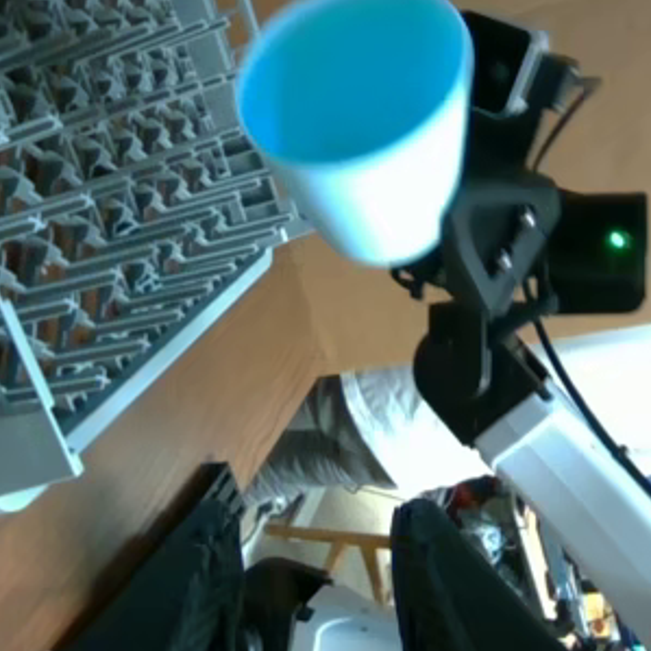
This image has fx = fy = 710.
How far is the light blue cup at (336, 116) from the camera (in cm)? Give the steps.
Actual span ≈ 7.0 cm
Edge pixels: (238, 106), (465, 131)
Span in the image = √((465 - 238)² + (131 - 106)²) = 228 px
Distance from the camera = focal length × actual span / span in the image = 710 × 7.0 / 228 = 21.8 cm
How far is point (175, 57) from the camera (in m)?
0.739
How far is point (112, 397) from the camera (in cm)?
54.9
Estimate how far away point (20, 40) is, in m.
0.479
